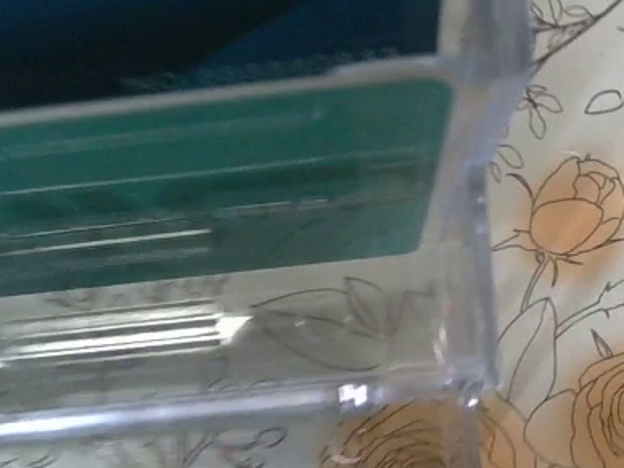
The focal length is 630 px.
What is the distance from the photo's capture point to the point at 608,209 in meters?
0.110

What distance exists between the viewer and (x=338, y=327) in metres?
0.114

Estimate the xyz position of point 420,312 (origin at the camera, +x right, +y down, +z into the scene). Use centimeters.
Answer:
(2.0, 1.4, 11.2)

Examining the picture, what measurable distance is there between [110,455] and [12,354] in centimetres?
2.6

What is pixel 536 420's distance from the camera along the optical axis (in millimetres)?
109

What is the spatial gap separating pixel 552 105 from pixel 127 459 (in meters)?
0.101

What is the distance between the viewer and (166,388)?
0.381 ft

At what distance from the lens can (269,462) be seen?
0.114 meters

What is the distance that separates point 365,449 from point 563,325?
0.139 ft

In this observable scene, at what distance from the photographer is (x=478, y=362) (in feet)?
0.364

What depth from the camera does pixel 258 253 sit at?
4.49 inches

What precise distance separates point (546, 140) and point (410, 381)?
5.0 centimetres

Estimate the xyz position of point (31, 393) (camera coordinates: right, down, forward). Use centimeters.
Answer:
(-5.2, 3.0, 11.9)

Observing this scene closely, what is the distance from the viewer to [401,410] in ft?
0.367

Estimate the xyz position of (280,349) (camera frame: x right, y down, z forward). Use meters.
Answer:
(-0.006, 0.021, 0.114)

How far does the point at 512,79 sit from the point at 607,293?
42 mm

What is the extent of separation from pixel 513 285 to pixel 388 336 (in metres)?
0.025

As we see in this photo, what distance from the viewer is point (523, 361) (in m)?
0.110
